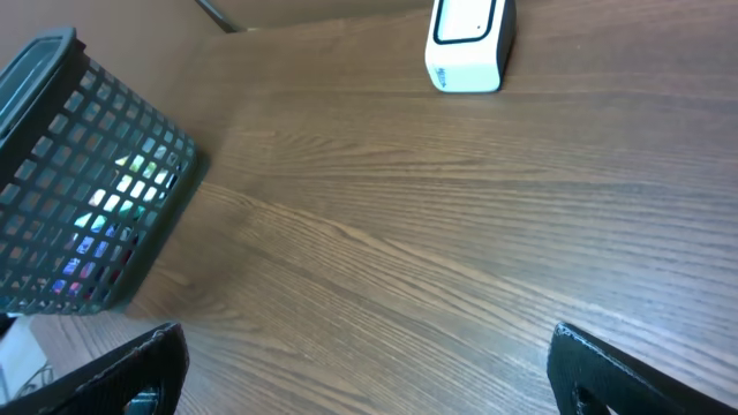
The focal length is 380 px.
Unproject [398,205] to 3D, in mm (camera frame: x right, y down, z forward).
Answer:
(40, 0, 461)

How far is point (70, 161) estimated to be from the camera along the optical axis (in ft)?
1.699

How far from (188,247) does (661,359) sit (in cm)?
64.0

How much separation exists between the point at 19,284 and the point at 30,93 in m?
0.255

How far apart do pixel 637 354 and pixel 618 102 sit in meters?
0.245

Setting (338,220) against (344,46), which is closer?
(338,220)

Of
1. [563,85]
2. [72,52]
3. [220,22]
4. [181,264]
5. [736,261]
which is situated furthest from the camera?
[220,22]

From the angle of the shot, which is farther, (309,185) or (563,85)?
(309,185)

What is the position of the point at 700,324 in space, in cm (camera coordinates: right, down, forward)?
(25.3, 9.0, 28.0)

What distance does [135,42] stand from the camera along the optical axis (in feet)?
3.095

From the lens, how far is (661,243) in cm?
31.3

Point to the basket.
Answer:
(52, 127)

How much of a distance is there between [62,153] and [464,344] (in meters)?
0.570

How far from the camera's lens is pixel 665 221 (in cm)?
31.7

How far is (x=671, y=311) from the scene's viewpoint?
0.291 m

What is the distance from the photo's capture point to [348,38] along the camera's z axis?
0.664 m

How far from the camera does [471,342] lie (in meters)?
0.354

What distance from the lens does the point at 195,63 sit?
0.955 m
